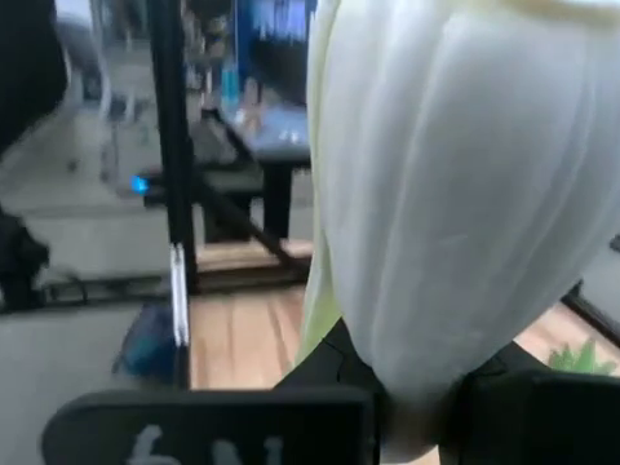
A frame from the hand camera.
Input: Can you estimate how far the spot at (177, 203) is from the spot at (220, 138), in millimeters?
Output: roughly 663mm
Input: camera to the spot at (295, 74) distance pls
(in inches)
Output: roughly 45.3in
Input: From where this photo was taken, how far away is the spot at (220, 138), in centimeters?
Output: roughly 128.5cm
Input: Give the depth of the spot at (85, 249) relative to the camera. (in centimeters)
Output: roughly 254.0cm
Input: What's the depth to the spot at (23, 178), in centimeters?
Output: roughly 340.5cm
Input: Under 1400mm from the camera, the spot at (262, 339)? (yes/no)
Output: yes
